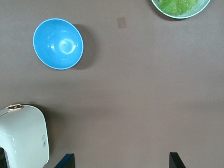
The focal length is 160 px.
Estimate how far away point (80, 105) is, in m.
0.54
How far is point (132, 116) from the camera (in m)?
0.56
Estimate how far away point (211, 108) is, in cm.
56.2
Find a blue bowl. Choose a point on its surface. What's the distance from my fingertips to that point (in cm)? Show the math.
Where the fingertips would meet: pixel (122, 156), depth ≈ 16.4 cm
Blue bowl: pixel (58, 44), depth ≈ 47.8 cm
Ahead = object depth − fingertip depth = 47.8 − 16.4 = 31.4 cm
Right of the fingertips ≈ -21.5 cm
Down from the fingertips ≈ -21.7 cm
Total distance = √(ahead² + right² + down²) = √(31.4² + (-21.5)² + (-21.7)²) = 43.8 cm
